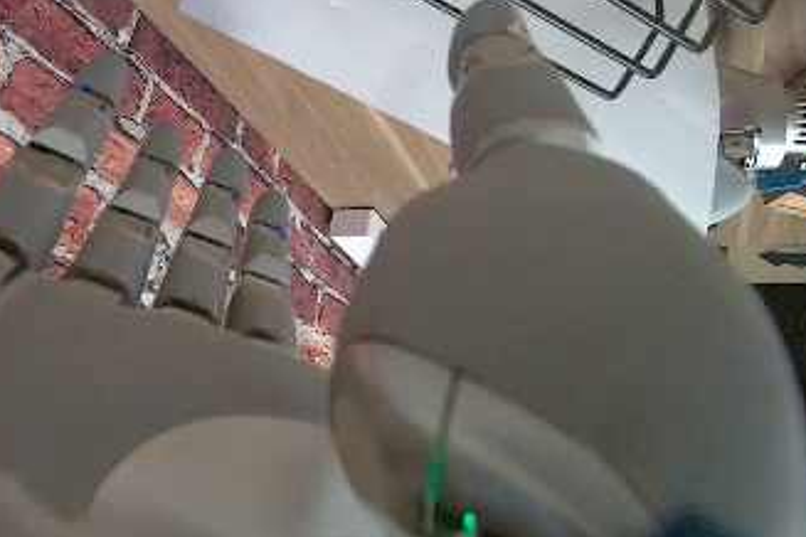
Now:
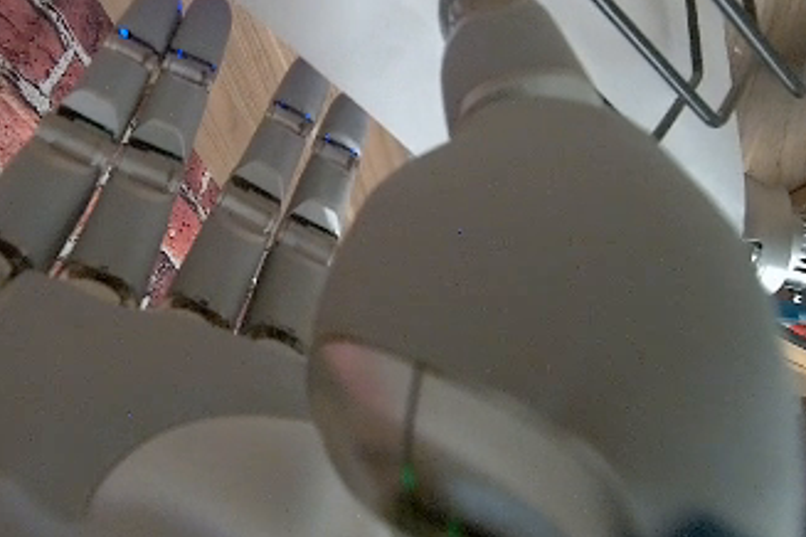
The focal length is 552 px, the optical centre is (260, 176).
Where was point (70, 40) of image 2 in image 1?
[148, 74]
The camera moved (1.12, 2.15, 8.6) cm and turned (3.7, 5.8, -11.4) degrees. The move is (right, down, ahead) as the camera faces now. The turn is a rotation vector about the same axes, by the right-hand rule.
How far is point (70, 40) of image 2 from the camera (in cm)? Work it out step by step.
In image 1: (148, 74)
Lens distortion: small, but non-square pixels can throw off triangulation
Depth: about 49.6 cm
